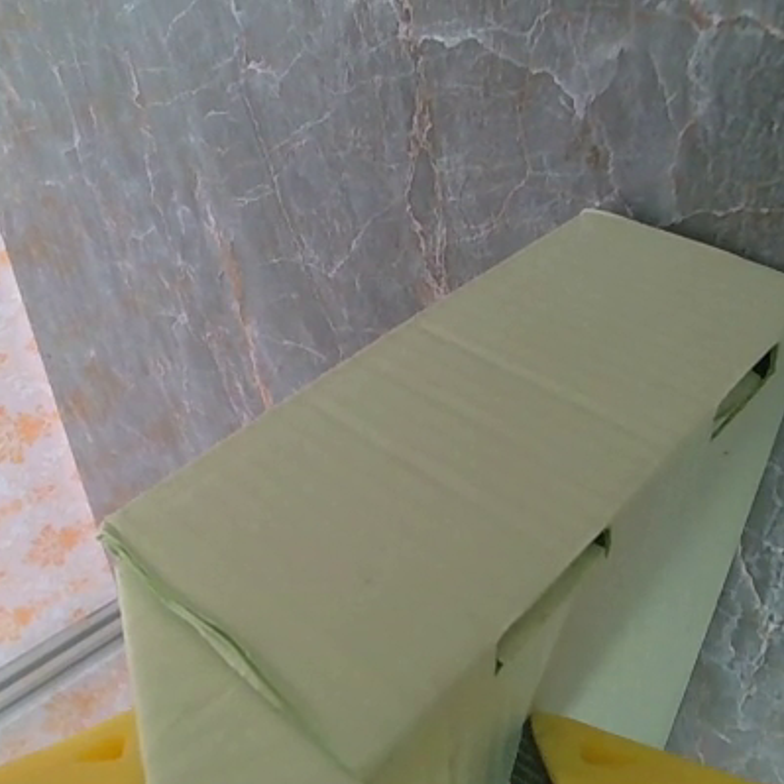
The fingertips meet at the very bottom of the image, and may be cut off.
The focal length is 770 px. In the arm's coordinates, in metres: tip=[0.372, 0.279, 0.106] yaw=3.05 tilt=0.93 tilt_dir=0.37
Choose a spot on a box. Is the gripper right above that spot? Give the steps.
Box: at (480, 490)
Spot straight below the gripper: (735, 442)
Error right in the picture ≈ -0.006 m
Error up in the picture ≈ 0.027 m, after correcting for the viewing angle (in raw pixels, the point is below the landing spot)
Picture right, in the arm's axes = (cos(yaw), sin(yaw)) = (cos(3.05), sin(3.05)) = (-0.996, 0.091)
Picture up, in the arm's axes = (-sin(yaw), cos(yaw)) = (-0.091, -0.996)
Move = error right * picture right + error up * picture up = -0.006 * (-0.996, 0.091) + 0.027 * (-0.091, -0.996) = (0.004, -0.027) m
Target = tip + move = (0.372, 0.279) + (0.004, -0.027) = (0.376, 0.252) m
Length of the move = sqrt(0.004^2 + (-0.027)^2) = 0.027 m
Lined up (within 0.02 m)? 0.027 >= 0.02, so no
